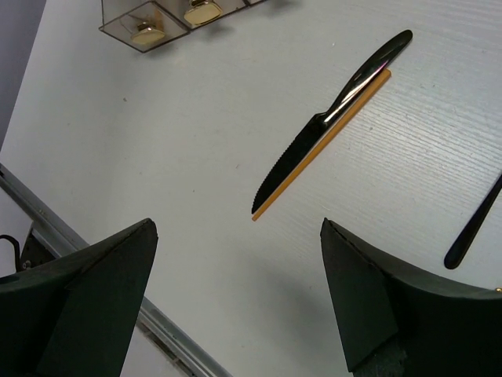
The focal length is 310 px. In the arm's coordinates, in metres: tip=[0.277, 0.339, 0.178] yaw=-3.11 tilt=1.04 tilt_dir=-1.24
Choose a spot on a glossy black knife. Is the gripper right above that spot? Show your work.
Glossy black knife: pixel (333, 110)
Where the gripper would land: (320, 222)
Error right in the picture ≈ 0.015 m
Error up in the picture ≈ 0.105 m
Picture right, in the arm's axes = (cos(yaw), sin(yaw)) = (cos(-3.11), sin(-3.11)) = (-1.000, -0.032)
Picture up, in the arm's axes = (-sin(yaw), cos(yaw)) = (0.032, -1.000)
Move = error right × picture right + error up × picture up = 0.015 × (-1.000, -0.032) + 0.105 × (0.032, -1.000) = (-0.012, -0.105) m
Target = tip + move = (0.277, 0.339) + (-0.012, -0.105) = (0.265, 0.234) m
Length of the move = √((-0.012)² + (-0.105)²) = 0.106 m
Lined up (within 0.02 m)? 0.106 ≥ 0.02, so no
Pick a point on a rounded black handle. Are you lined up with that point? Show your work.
Rounded black handle: pixel (473, 225)
Where the gripper would land: (320, 222)
Error right in the picture ≈ 0.122 m
Error up in the picture ≈ -0.002 m
Picture right, in the arm's axes = (cos(yaw), sin(yaw)) = (cos(-3.11), sin(-3.11)) = (-1.000, -0.032)
Picture up, in the arm's axes = (-sin(yaw), cos(yaw)) = (0.032, -1.000)
Move = error right × picture right + error up × picture up = 0.122 × (-1.000, -0.032) + (-0.002) × (0.032, -1.000) = (-0.122, -0.002) m
Target = tip + move = (0.277, 0.339) + (-0.122, -0.002) = (0.155, 0.337) m
Length of the move = √((-0.122)² + (-0.002)²) = 0.122 m
Lined up (within 0.02 m)? 0.122 ≥ 0.02, so no
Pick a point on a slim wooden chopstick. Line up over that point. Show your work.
Slim wooden chopstick: pixel (281, 188)
Where the gripper would land: (320, 222)
Error right in the picture ≈ -0.039 m
Error up in the picture ≈ 0.033 m
Picture right, in the arm's axes = (cos(yaw), sin(yaw)) = (cos(-3.11), sin(-3.11)) = (-1.000, -0.032)
Picture up, in the arm's axes = (-sin(yaw), cos(yaw)) = (0.032, -1.000)
Move = error right × picture right + error up × picture up = -0.039 × (-1.000, -0.032) + 0.033 × (0.032, -1.000) = (0.040, -0.032) m
Target = tip + move = (0.277, 0.339) + (0.040, -0.032) = (0.317, 0.307) m
Length of the move = √(0.040² + (-0.032)²) = 0.051 m
Lined up to begin with (within 0.02 m)? 0.051 ≥ 0.02, so no
